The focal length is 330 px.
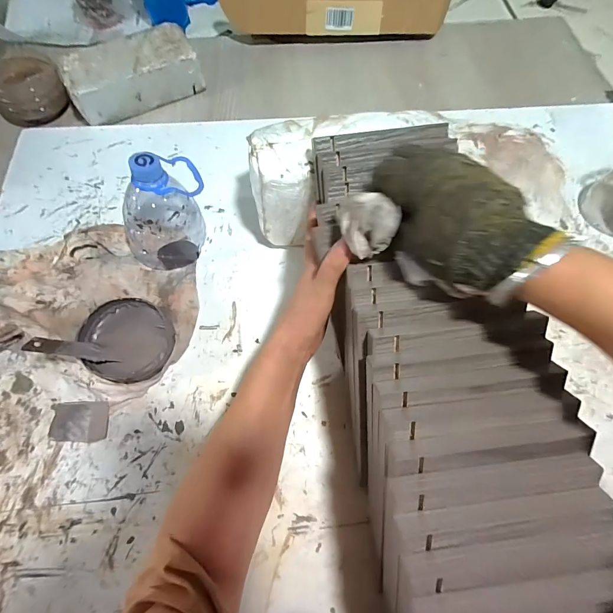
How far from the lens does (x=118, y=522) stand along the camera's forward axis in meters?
0.332

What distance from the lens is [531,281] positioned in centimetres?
20.9

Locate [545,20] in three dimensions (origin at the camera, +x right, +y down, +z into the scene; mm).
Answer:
(495, -591, 687)

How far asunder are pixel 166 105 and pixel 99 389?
0.491 metres

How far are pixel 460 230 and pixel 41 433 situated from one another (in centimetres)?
45.9

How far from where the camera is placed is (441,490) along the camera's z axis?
0.224m

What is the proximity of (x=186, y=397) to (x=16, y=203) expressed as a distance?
386mm

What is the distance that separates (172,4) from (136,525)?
0.840 metres

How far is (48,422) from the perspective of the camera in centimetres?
36.6

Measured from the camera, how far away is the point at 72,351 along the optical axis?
35.1 centimetres

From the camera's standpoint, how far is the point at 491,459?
0.764ft

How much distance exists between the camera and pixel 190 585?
0.228 meters

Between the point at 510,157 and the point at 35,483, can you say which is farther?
the point at 510,157

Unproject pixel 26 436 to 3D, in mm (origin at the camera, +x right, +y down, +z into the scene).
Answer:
(-307, 142, 364)

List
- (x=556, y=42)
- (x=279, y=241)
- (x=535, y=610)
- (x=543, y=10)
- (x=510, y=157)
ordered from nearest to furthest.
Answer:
(x=535, y=610) < (x=279, y=241) < (x=510, y=157) < (x=556, y=42) < (x=543, y=10)

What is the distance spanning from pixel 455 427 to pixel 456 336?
6.7cm

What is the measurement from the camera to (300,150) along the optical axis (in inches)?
14.48

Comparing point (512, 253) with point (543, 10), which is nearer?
point (512, 253)

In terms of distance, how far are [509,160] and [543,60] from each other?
29.4 centimetres

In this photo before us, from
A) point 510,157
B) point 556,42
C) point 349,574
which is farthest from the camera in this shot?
point 556,42

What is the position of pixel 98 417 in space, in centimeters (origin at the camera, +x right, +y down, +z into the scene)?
(-21.9, 11.7, 35.0)

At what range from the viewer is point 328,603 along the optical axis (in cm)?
30.7

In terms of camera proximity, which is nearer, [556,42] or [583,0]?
[556,42]
